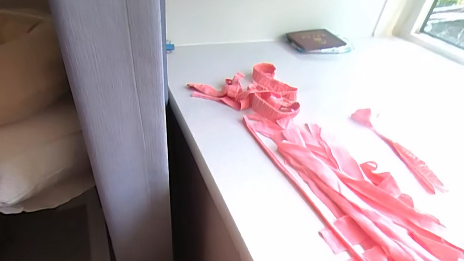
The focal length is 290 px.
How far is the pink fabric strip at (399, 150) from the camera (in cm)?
49.2
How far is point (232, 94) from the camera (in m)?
0.58
